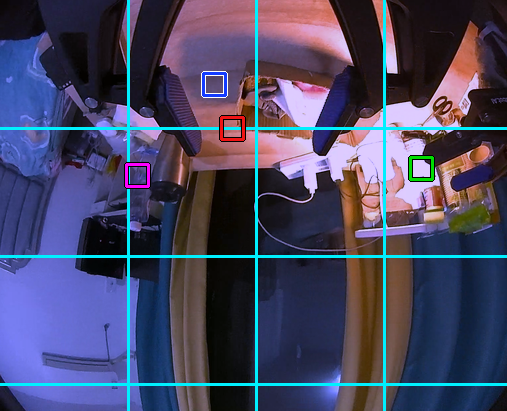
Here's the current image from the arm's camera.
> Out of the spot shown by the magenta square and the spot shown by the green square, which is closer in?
The spot shown by the green square.
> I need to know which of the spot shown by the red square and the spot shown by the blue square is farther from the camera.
The spot shown by the red square.
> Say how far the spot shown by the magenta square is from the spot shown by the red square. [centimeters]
28.3 centimeters.
